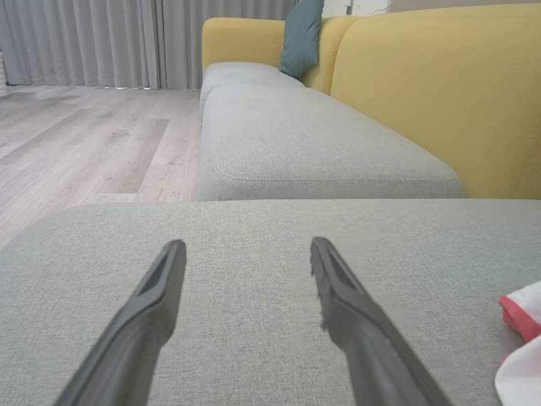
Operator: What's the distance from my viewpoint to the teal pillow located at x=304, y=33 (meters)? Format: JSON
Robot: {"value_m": 1.77}
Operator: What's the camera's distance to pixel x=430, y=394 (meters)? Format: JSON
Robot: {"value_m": 0.06}
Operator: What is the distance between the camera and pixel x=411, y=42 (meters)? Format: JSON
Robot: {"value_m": 0.99}
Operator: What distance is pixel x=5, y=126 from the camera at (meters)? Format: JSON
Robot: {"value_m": 1.90}
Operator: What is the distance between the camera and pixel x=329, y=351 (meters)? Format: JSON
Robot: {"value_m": 0.23}
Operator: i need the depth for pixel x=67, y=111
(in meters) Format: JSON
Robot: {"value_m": 2.32}
